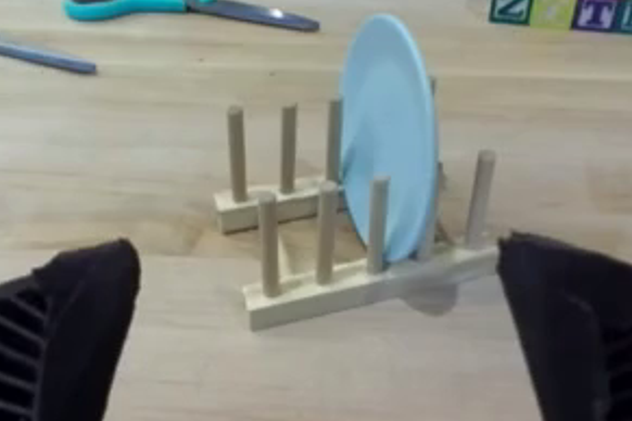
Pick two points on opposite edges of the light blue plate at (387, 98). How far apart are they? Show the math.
Actual span ≈ 11.0 cm
Edge pixels: (387, 16), (387, 259)
Span in pixels = 259 - 16 = 243 px
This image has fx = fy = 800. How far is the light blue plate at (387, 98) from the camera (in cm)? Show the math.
Depth = focal length · actual span / span in pixels = 800 · 11.0 / 243 = 36.2 cm
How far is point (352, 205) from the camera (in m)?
0.410
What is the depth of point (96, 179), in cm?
45.3
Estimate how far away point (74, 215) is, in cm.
42.8
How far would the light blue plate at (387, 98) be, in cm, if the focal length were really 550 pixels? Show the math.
Depth = focal length · actual span / span in pixels = 550 · 11.0 / 243 = 24.9 cm
